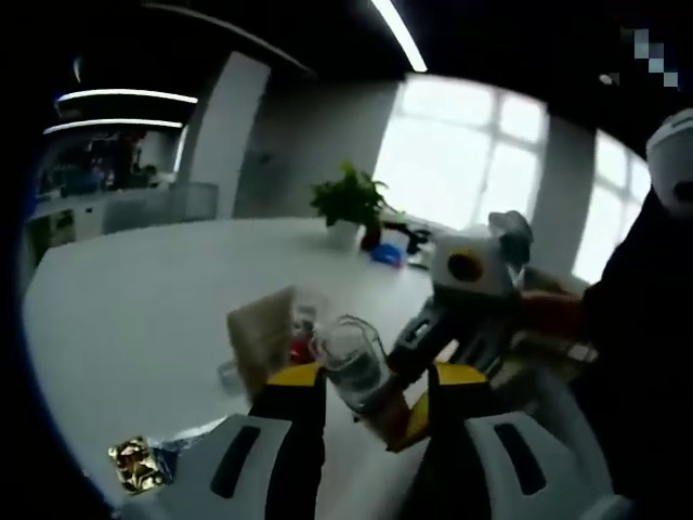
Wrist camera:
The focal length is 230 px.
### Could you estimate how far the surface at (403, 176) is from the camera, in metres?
2.185 metres

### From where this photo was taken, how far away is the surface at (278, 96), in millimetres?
2419 millimetres

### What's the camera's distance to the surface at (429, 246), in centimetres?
117.5 centimetres

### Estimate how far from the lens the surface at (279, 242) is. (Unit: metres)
0.877 metres

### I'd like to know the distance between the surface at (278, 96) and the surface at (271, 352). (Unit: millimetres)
3572 millimetres

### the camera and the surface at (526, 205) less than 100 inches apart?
yes

